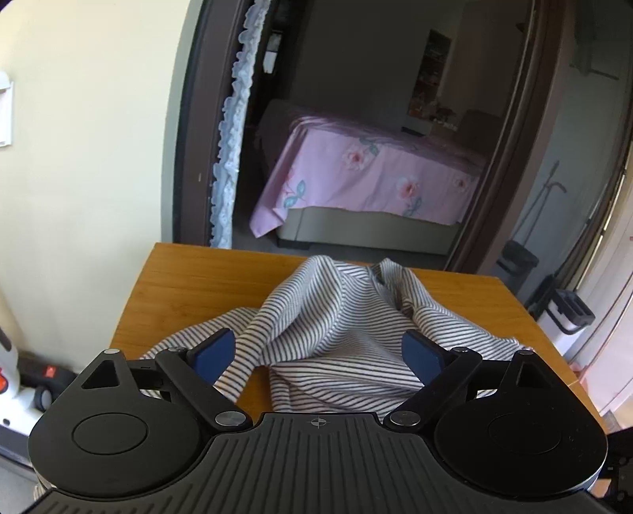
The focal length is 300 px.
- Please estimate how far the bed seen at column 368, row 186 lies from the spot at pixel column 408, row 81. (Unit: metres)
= 2.61
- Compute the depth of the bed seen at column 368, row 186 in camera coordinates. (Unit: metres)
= 1.25
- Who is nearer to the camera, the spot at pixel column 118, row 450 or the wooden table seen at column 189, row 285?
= spot at pixel column 118, row 450
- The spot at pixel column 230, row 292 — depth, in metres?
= 0.31
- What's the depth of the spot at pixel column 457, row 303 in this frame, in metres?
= 0.40
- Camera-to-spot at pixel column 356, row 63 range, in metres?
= 2.72
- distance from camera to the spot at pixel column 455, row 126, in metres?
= 2.85
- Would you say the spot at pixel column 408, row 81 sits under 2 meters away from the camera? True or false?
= False
